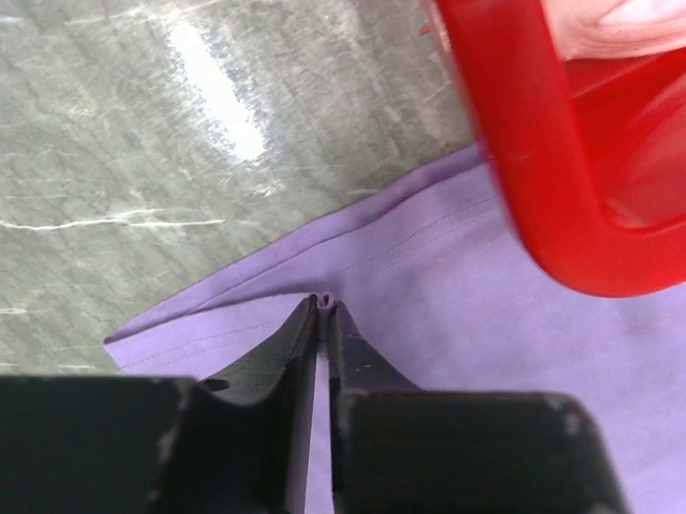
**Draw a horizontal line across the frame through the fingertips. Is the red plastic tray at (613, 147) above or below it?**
above

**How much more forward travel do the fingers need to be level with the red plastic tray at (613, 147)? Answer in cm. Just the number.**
2.3

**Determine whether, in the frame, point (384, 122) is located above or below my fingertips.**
above

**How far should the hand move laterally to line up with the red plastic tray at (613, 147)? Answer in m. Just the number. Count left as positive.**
-0.086

